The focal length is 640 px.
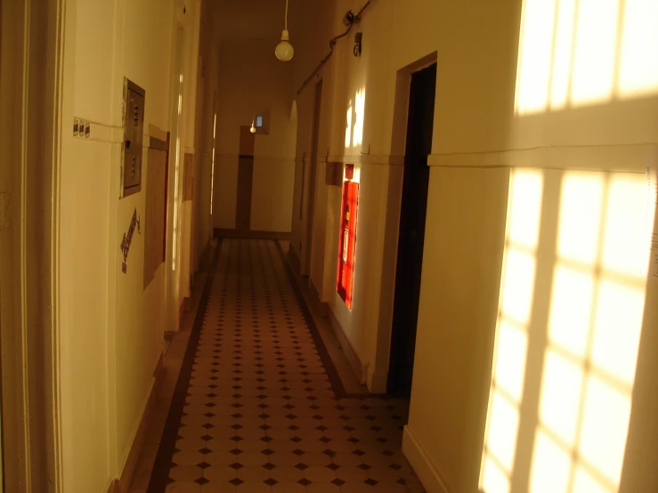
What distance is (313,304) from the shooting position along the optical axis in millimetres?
8984

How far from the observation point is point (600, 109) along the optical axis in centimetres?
221

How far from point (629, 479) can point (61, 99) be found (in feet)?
7.30

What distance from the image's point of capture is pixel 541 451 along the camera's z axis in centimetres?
251

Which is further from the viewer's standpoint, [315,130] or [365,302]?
[315,130]

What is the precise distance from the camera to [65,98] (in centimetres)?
223

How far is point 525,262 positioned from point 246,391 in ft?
11.1

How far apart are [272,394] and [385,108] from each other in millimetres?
2632

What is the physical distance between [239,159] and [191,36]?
29.5 feet

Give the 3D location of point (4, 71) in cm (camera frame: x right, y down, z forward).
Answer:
(-108, -58, 213)

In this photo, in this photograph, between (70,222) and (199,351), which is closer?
(70,222)

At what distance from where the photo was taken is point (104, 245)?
3.01 m

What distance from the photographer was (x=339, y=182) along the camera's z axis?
24.6 ft

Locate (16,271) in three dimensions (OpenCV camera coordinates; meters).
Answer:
(-1.08, 0.09, 2.21)

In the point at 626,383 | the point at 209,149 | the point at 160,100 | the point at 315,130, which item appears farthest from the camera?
the point at 209,149

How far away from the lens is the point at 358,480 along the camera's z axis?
159 inches

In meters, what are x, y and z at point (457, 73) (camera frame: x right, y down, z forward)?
(0.75, -1.01, 3.71)

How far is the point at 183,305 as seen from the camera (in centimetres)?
785

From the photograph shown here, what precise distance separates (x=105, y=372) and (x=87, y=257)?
0.74 meters

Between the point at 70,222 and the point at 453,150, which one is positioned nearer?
the point at 70,222

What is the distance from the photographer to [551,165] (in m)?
2.50

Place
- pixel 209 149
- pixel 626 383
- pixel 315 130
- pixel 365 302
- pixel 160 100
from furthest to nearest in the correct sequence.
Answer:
pixel 209 149, pixel 315 130, pixel 365 302, pixel 160 100, pixel 626 383

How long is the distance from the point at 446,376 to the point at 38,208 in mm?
2416
